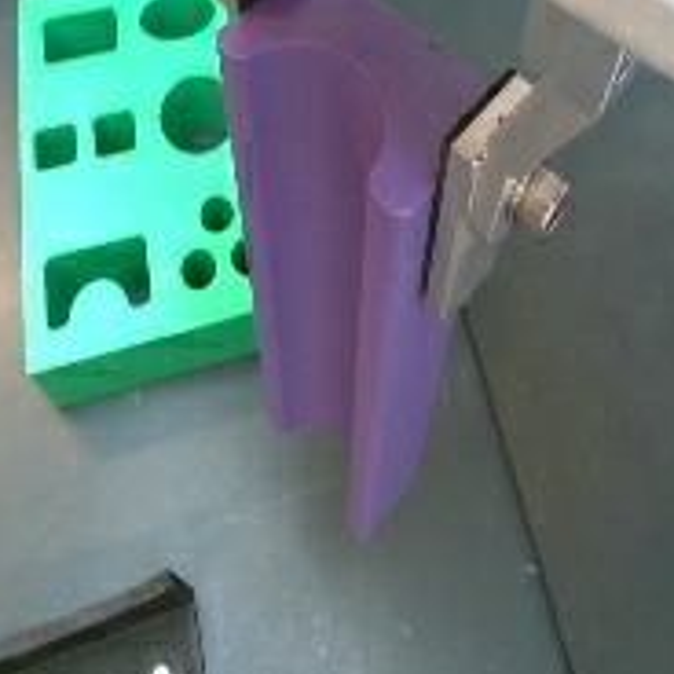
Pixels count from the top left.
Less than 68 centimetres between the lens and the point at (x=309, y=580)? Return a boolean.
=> True
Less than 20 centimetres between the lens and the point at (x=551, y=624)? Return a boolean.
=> False
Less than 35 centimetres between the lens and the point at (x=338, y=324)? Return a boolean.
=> True
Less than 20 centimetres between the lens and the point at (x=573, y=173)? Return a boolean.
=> False
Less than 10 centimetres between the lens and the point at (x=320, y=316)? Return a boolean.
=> False
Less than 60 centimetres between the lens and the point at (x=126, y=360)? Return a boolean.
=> True
